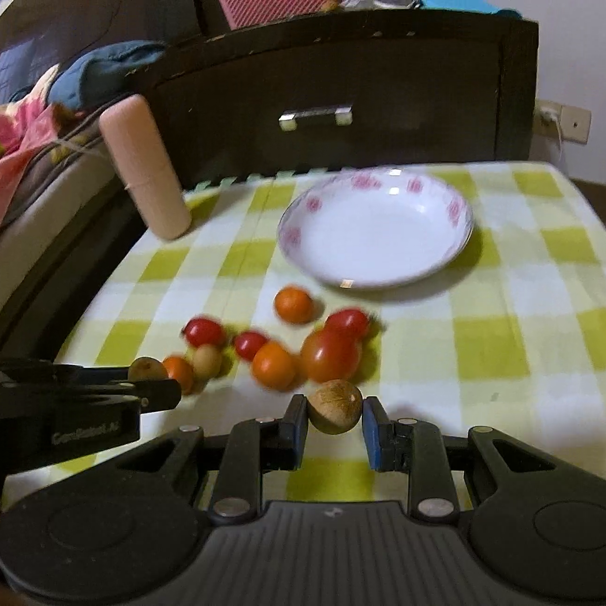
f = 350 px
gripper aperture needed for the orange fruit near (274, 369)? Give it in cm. 3.2cm
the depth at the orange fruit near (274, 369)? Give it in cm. Looks like 23.6cm.
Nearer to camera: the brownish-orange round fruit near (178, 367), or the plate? Going with the brownish-orange round fruit.
